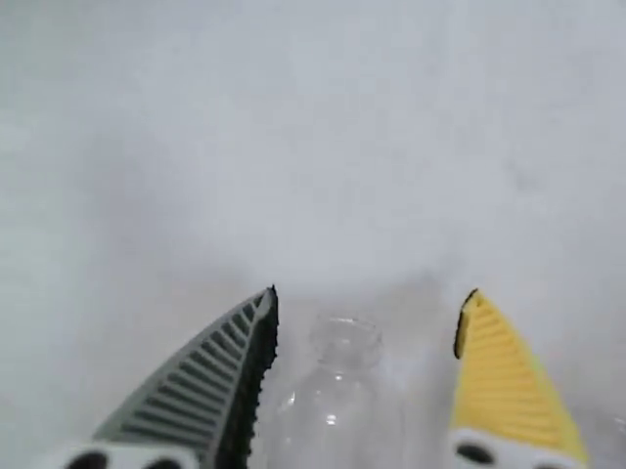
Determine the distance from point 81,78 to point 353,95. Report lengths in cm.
Around 10.2 centimeters

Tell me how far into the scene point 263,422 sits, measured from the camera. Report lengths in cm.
Around 16.0 centimeters

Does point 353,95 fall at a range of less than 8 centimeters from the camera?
Nope

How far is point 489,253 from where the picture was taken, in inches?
Around 5.2 inches

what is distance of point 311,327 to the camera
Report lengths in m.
Around 0.151 meters

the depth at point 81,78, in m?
Around 0.162 meters

